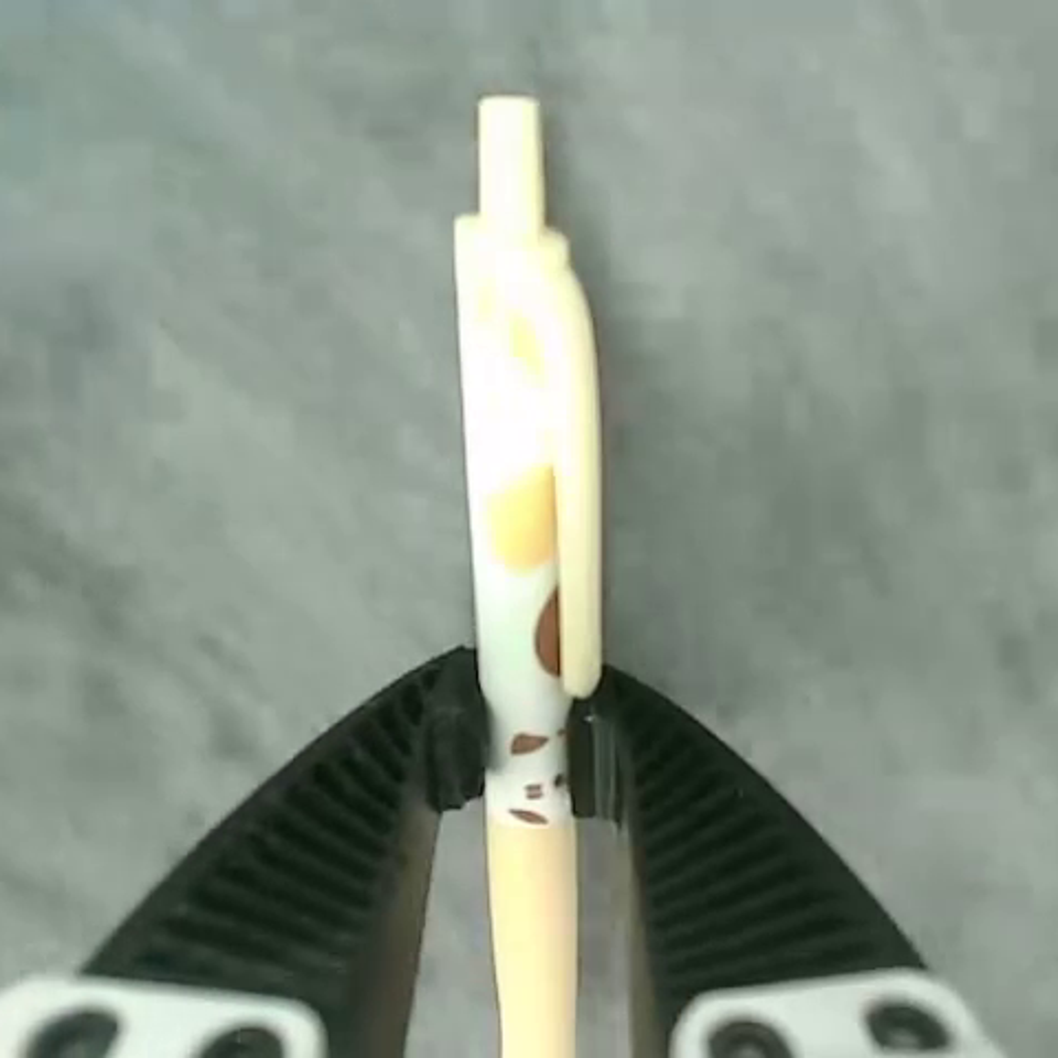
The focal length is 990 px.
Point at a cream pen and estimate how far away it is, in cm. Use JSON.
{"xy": [519, 444], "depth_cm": 10.1}
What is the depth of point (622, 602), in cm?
11.9
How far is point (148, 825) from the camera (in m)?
0.138
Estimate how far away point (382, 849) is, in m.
0.094
